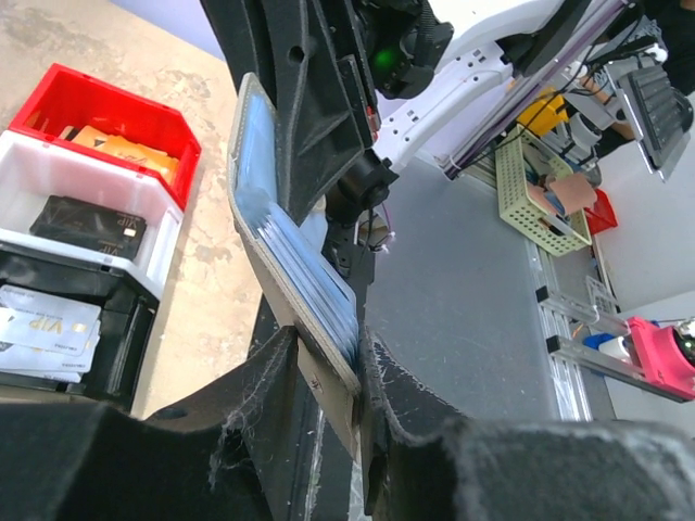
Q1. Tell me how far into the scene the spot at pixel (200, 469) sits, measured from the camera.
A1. 5.0 cm.

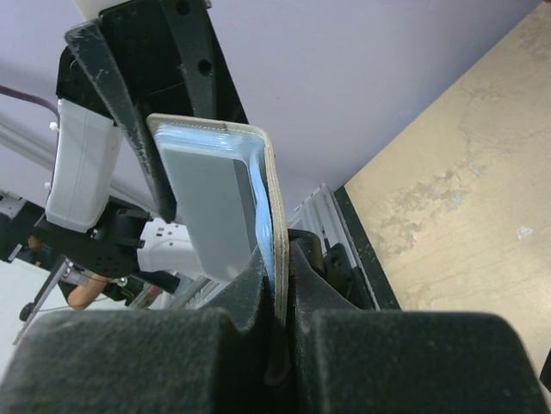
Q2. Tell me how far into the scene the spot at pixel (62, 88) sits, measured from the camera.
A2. 29.6 cm.

